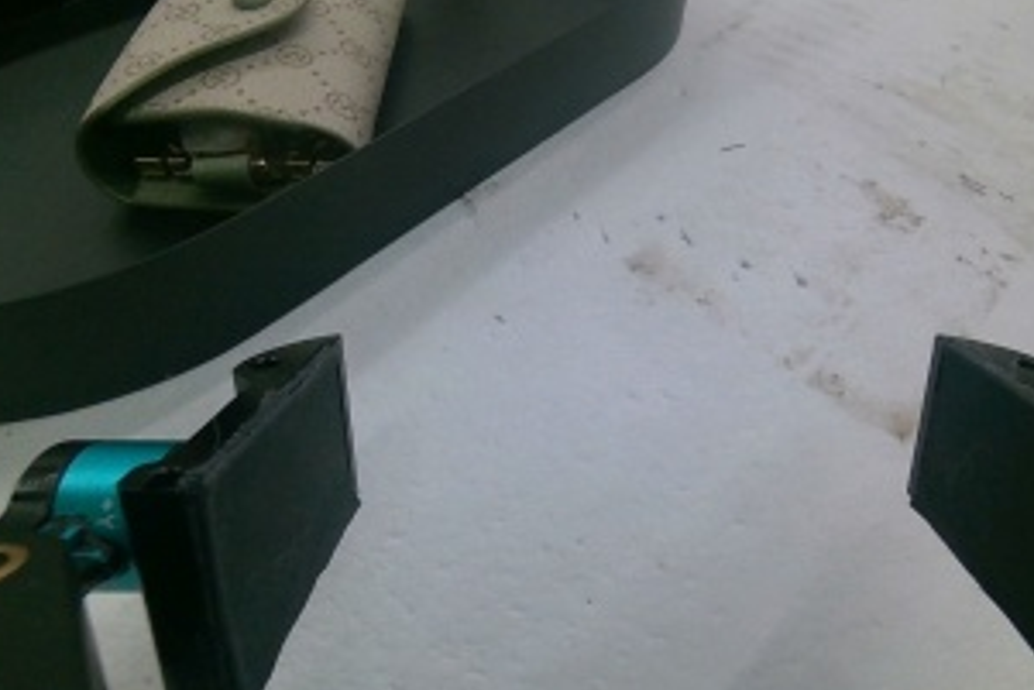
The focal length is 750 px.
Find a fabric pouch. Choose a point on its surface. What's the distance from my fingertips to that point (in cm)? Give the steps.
Where the fingertips would meet: at (630, 420), depth ≈ 11.4 cm
Fabric pouch: at (235, 101), depth ≈ 16.6 cm
Forward = object depth - fingertip depth = 16.6 - 11.4 = 5.2 cm
Right of the fingertips ≈ -8.4 cm
Down from the fingertips ≈ -6.8 cm
Total distance = sqrt(forward^2 + right^2 + down^2) = sqrt(5.2^2 + (-8.4)^2 + (-6.8)^2) = 12.0 cm
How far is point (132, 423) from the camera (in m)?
0.15
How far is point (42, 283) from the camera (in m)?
0.17
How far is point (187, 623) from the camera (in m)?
0.07
